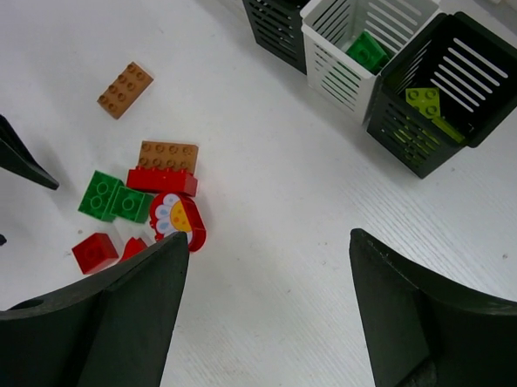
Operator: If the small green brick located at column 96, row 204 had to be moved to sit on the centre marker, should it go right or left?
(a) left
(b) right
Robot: b
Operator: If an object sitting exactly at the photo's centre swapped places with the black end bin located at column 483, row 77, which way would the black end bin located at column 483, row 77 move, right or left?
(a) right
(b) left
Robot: b
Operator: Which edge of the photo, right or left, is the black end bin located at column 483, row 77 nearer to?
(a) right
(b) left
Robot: a
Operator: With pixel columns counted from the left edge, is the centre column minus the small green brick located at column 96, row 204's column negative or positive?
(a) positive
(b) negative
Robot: a
